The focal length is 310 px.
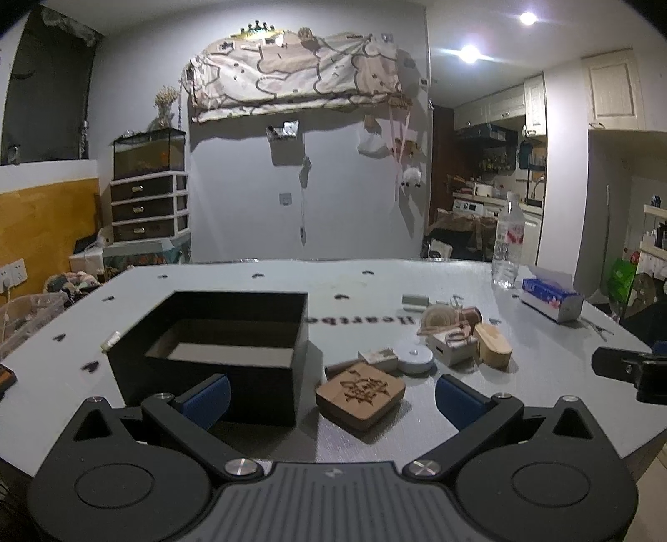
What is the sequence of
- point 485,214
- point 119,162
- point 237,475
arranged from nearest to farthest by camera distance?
point 237,475 < point 119,162 < point 485,214

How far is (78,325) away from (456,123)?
3871 millimetres

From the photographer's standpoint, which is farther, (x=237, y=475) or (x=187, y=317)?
(x=187, y=317)

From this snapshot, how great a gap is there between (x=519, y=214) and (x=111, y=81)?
1.905 metres

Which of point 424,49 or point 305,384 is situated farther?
point 424,49

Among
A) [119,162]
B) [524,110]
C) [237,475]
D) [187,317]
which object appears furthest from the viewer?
[524,110]

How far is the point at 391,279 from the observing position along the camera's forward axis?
68.4 centimetres

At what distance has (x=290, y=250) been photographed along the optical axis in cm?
144.4

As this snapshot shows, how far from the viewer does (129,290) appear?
1.986 feet

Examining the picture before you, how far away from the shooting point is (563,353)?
0.381m

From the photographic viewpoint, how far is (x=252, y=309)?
0.408 meters

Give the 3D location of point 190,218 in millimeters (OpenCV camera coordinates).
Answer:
(-685, -412, 1350)

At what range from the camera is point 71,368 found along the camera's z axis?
317 mm

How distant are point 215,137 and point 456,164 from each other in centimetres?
298.9

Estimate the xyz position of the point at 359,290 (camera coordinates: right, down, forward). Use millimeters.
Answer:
(53, -28, 622)

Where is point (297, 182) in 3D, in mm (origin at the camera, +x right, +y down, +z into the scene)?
(-162, -553, 1334)

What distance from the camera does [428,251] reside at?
1449 mm

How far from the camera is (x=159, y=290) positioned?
60.4 centimetres

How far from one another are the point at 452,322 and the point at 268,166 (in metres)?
1.180

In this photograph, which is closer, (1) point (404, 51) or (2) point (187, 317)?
(2) point (187, 317)

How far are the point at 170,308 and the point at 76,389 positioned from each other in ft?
0.587

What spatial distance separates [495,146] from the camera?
2.818m

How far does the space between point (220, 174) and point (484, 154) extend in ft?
10.538
